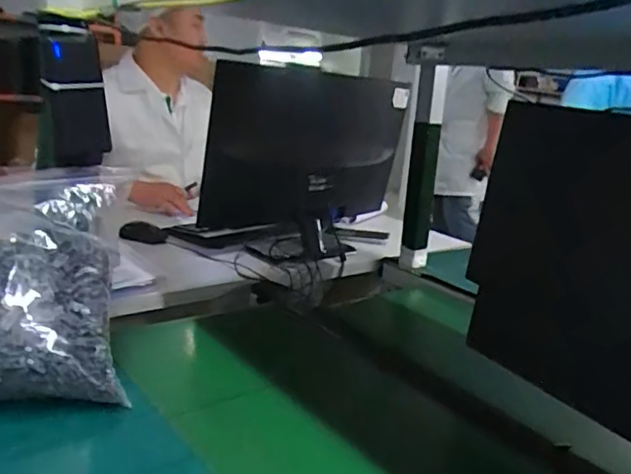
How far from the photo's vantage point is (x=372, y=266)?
1205mm

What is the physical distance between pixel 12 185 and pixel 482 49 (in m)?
0.72

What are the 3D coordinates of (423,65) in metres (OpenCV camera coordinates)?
(0.205, -0.324, 1.060)

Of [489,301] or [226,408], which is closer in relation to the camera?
[226,408]

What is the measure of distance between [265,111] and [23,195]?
0.50 meters

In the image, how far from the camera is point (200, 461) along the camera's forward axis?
51.2 centimetres

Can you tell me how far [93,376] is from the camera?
0.57 metres

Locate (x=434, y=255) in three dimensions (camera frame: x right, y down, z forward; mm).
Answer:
(276, 43, 1302)

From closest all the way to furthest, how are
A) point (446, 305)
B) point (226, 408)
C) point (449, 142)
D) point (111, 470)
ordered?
1. point (111, 470)
2. point (226, 408)
3. point (446, 305)
4. point (449, 142)

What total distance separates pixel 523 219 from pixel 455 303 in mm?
485

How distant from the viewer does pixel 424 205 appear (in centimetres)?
110.4

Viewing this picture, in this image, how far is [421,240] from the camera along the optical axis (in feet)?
3.70

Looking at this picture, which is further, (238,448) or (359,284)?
(359,284)

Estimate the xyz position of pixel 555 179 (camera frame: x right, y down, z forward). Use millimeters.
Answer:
(260, -62, 608)

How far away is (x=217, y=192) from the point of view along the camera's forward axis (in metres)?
1.12

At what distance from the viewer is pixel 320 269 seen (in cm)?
113.5

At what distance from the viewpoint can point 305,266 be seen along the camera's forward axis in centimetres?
111.1

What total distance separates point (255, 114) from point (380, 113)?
0.32 meters

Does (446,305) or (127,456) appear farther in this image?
(446,305)

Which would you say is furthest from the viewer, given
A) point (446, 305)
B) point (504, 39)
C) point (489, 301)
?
point (446, 305)

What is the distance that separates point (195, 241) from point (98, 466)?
696mm

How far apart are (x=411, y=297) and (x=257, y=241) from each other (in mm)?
342

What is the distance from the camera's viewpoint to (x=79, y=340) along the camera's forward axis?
22.70 inches
